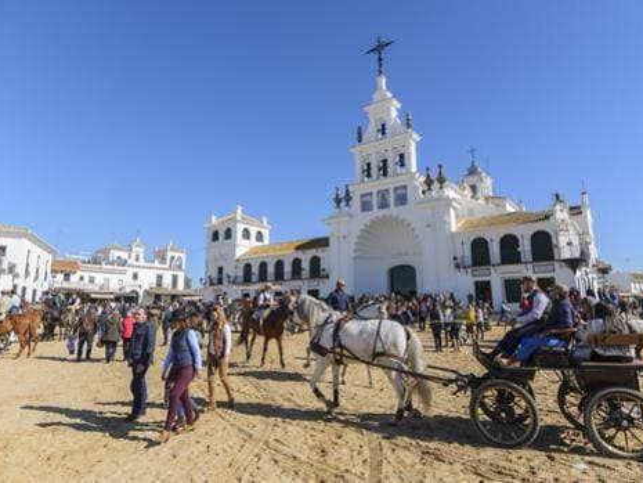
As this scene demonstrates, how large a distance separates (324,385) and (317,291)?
28072 millimetres

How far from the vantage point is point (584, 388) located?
4.85m

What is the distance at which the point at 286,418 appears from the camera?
638 centimetres

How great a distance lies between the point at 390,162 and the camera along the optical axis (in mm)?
33312

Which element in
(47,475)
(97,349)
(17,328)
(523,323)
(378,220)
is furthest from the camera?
(378,220)

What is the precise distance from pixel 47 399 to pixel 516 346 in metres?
8.93

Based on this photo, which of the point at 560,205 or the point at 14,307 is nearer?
the point at 14,307

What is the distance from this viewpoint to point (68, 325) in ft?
65.4

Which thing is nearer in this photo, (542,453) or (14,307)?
(542,453)

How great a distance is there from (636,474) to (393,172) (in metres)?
30.4

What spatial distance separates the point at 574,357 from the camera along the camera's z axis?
16.2ft

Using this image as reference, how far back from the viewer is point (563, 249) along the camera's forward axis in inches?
1003

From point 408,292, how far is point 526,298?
25126 mm

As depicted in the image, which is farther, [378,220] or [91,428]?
[378,220]

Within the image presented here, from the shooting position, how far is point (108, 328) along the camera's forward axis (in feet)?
41.2

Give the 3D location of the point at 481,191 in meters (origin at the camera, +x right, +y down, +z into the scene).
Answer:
(21.37, -6.62, 49.66)

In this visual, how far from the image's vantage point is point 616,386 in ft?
15.0

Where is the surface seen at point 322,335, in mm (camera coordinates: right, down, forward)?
(39, 1695, 6855)

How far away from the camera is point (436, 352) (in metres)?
13.9

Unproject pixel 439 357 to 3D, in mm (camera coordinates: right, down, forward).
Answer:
(3963, 3888, 12596)

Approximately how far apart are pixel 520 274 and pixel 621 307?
13612 mm

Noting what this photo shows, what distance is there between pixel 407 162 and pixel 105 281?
155 ft

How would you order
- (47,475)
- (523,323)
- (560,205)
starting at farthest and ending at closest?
(560,205) → (523,323) → (47,475)
